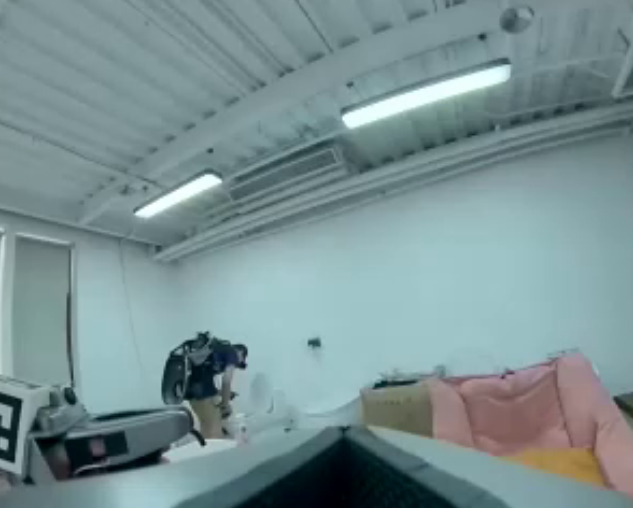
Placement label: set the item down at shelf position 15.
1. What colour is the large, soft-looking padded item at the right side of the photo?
It is pink.
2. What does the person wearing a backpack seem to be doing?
The person seems to be bending forward and handling something in front of them.
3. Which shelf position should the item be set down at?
The item should be set down at shelf position 15.
4. Checking: how far is the spot at [545, 403] from my camera right now? Roughly is fine.
About 3 ft.
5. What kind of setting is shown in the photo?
An indoor room with an exposed ceiling
